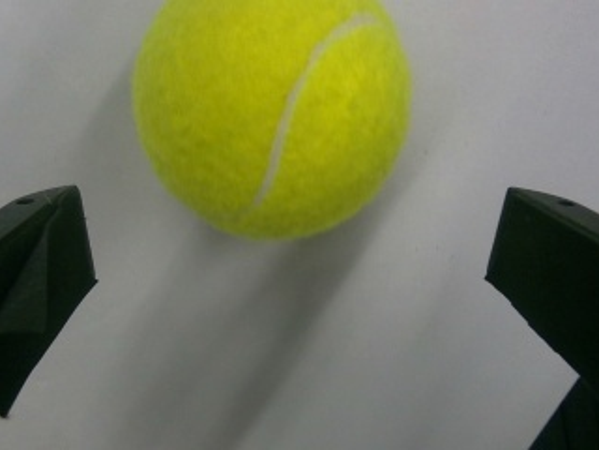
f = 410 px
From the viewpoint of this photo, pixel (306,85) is 0.08 meters away.
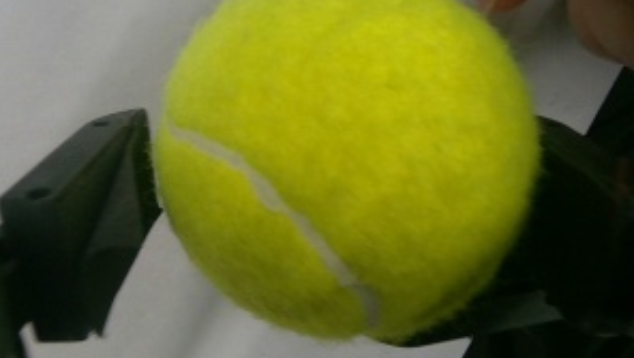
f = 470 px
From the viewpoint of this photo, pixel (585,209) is 0.08 meters away.
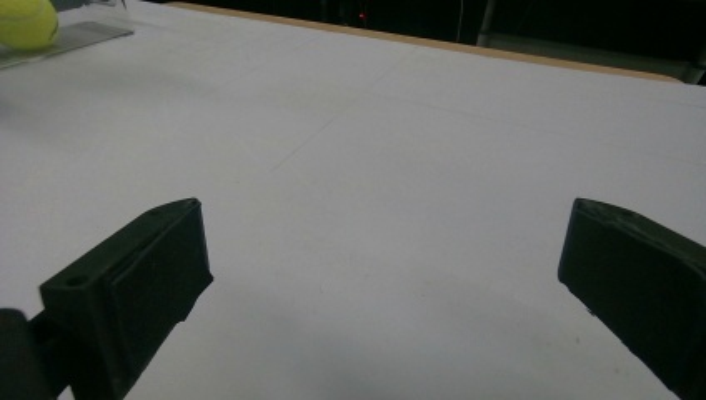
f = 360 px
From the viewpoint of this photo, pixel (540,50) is 1.40 meters away.
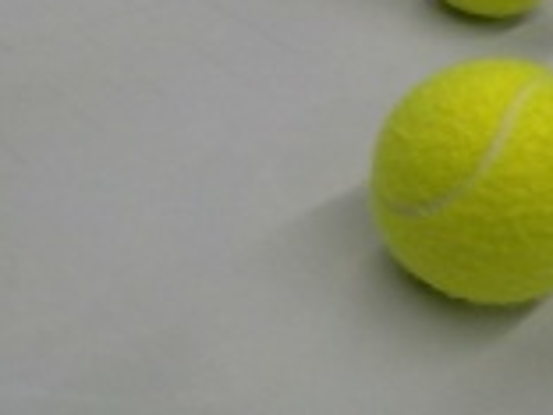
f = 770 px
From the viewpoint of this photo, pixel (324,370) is 0.20 meters away.
